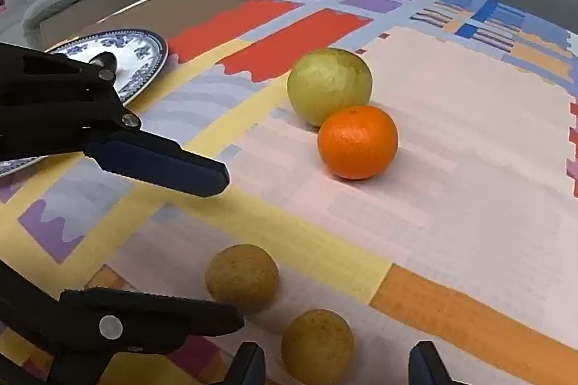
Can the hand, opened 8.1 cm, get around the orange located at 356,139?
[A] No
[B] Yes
[B] Yes
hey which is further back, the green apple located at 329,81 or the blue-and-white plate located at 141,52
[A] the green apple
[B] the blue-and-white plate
[B] the blue-and-white plate
